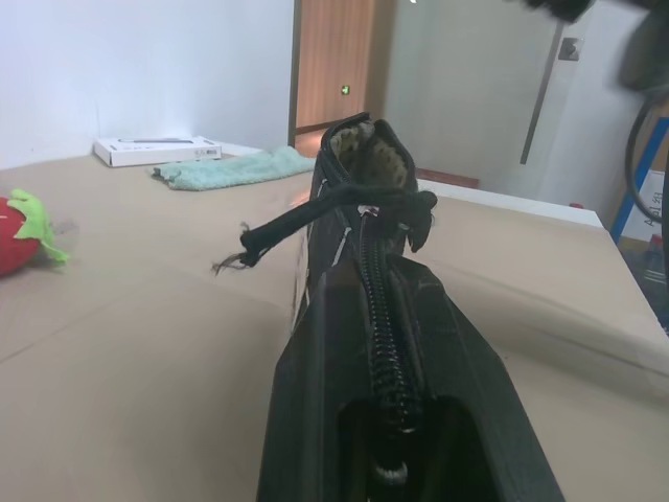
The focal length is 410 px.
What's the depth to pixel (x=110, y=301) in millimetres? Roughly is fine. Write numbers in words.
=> two hundred ninety millimetres
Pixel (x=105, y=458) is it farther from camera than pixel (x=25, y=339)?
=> no
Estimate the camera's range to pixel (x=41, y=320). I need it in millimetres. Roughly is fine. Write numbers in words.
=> two hundred sixty-four millimetres
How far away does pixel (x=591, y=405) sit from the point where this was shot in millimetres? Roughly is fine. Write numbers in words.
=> two hundred thirty-nine millimetres
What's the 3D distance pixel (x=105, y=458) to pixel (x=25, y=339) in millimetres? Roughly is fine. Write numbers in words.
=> one hundred sixteen millimetres
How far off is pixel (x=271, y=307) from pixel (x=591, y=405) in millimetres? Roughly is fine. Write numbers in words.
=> two hundred twelve millimetres
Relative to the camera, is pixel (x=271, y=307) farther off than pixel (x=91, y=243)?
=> no
